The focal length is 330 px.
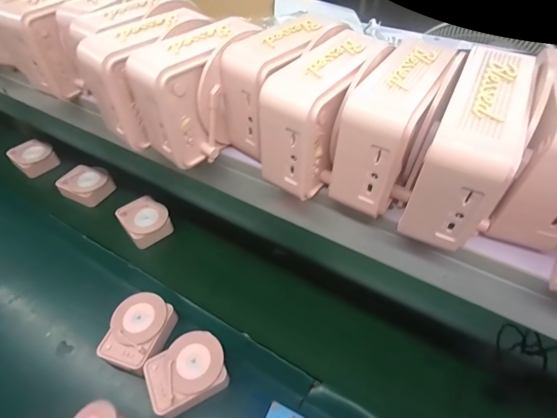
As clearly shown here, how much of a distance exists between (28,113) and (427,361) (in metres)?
1.36

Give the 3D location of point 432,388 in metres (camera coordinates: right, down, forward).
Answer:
(0.308, 0.358, 0.667)

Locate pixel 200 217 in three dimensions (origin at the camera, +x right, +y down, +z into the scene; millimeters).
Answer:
(-226, 25, 975)

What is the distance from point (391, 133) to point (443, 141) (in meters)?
0.03

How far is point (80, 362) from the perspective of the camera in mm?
642

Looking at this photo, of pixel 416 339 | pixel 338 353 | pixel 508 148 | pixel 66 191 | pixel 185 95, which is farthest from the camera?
pixel 66 191

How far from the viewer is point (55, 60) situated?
1.221 ft

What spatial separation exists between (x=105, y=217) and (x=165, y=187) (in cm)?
19.9

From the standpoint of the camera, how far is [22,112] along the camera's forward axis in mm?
1136

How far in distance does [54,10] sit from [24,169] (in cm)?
82.3

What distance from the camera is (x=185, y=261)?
3.108 ft

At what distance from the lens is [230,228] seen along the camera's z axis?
965mm

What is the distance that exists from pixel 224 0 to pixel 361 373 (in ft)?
2.69

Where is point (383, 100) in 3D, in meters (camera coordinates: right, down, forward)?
(0.066, -0.069, 0.212)

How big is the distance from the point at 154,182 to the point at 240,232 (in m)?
0.28

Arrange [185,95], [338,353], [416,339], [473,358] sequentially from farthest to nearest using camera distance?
[338,353] → [416,339] → [473,358] → [185,95]

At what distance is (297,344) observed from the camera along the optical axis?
872mm

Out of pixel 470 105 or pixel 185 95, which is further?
pixel 185 95

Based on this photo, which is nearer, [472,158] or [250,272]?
[472,158]

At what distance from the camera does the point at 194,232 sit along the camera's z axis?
38.12 inches

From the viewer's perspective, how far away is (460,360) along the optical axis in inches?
25.41

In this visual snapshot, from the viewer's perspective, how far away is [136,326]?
0.63m
